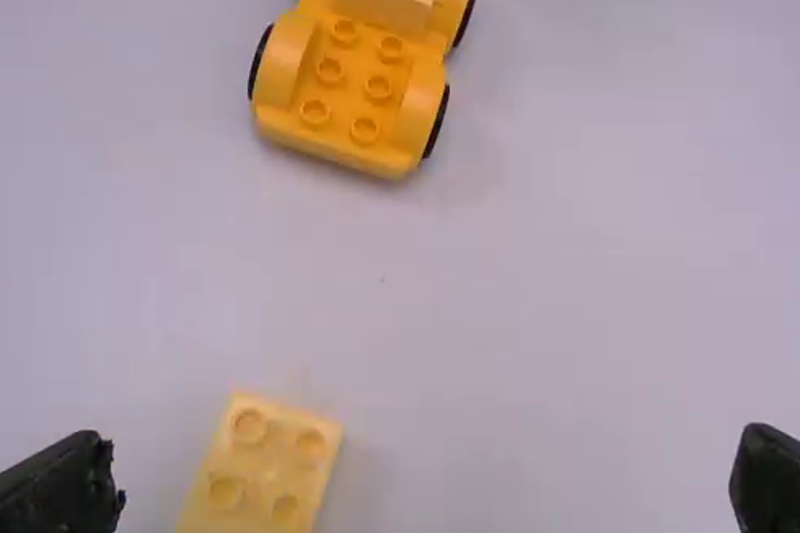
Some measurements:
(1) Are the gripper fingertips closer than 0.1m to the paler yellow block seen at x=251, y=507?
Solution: Yes
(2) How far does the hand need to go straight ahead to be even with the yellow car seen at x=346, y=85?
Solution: 13.0cm
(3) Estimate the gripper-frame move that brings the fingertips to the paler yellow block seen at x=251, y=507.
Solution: Left by 4.2cm, down by 5.6cm, forward by 4.0cm
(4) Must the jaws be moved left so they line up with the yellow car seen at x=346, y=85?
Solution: Yes
